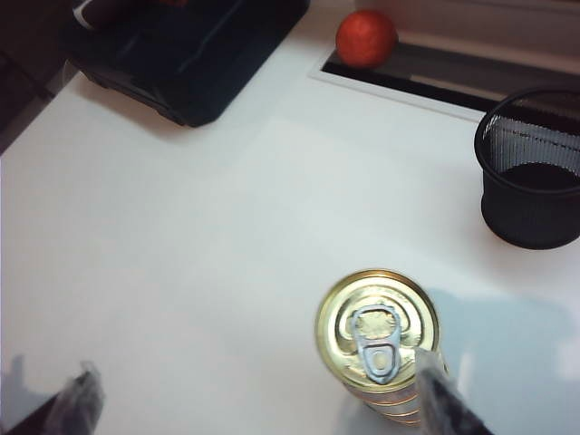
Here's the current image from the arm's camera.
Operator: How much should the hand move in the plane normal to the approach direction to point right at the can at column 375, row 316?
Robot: 4.4 centimeters right; 5.5 centimeters down
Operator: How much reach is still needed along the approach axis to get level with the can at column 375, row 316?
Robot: 7.5 centimeters
